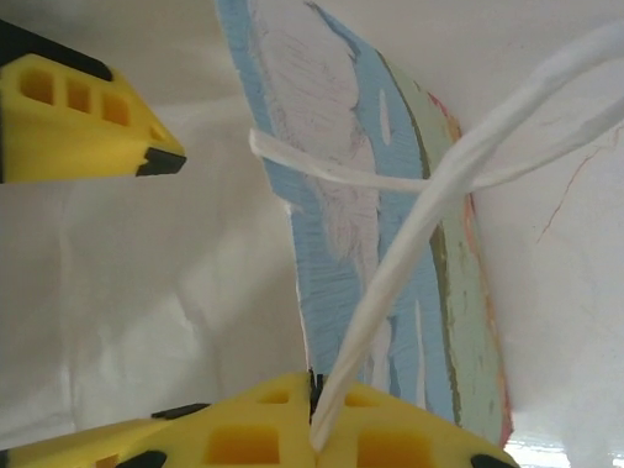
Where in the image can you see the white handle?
[461, 166]

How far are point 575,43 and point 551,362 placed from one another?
0.212 metres

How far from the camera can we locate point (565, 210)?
0.319 meters

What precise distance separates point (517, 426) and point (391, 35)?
11.54 inches

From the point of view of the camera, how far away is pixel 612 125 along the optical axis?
310 millimetres

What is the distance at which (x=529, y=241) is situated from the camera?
1.071ft

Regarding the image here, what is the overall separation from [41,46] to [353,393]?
0.133 m

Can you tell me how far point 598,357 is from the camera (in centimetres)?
31.0

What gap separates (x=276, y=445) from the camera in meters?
0.069

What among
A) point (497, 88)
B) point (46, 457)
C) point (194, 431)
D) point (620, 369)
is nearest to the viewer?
point (194, 431)

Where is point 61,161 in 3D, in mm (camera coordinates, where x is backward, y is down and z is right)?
(-161, -24, -84)

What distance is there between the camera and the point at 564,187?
0.319 m

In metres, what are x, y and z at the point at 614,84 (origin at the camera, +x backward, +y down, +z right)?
(-0.309, -0.096, 0.196)

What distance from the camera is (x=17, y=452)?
11.2 centimetres

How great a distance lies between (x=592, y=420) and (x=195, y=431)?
326mm

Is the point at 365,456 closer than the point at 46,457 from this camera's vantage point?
Yes

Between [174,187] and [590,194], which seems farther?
[174,187]

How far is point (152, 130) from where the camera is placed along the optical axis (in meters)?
0.167
